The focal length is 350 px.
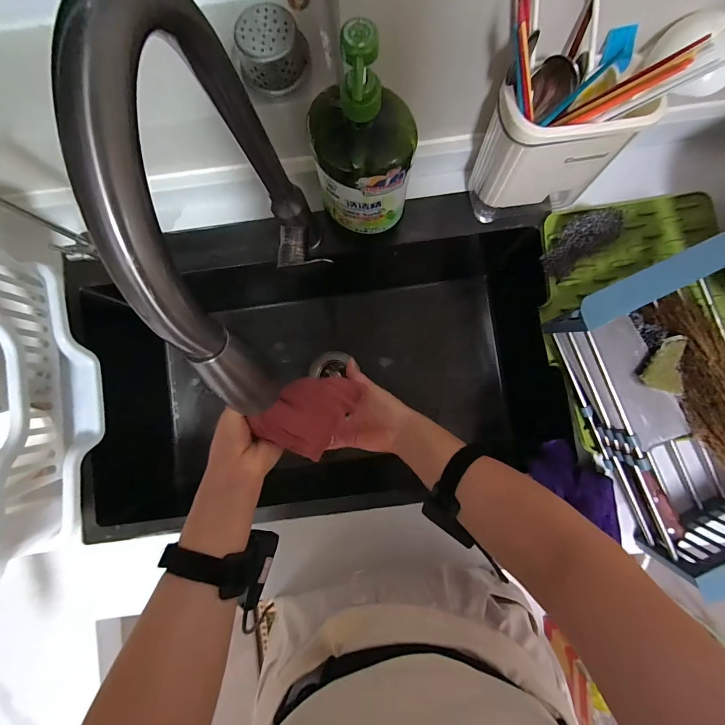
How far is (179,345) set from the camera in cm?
20.4

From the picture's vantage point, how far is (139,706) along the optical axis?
253 mm

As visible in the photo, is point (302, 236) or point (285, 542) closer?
point (302, 236)

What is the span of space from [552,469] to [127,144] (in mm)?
552

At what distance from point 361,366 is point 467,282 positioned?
28.1 centimetres

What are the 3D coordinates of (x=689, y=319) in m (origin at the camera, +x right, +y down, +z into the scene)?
(0.420, -0.055, 0.447)

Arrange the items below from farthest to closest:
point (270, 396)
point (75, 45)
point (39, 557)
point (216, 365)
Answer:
point (39, 557)
point (270, 396)
point (216, 365)
point (75, 45)

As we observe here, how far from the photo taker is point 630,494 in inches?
18.44

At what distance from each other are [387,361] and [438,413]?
0.507ft

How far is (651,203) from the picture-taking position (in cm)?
52.9

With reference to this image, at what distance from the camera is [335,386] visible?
384mm

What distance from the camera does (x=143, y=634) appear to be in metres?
0.283

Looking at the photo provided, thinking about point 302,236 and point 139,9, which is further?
point 302,236

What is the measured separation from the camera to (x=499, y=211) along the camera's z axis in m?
0.511

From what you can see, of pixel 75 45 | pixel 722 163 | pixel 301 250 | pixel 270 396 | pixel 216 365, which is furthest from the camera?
pixel 722 163

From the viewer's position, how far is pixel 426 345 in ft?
2.392

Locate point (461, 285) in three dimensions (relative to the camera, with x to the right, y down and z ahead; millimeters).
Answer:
(201, -156, 708)

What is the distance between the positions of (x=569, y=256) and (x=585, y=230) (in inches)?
1.56

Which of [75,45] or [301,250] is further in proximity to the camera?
[301,250]

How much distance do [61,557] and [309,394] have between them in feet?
1.617

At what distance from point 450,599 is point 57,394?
22.90 inches

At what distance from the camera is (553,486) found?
1.552ft

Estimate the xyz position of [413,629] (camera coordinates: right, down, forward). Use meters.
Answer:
(0.049, 0.259, 0.337)
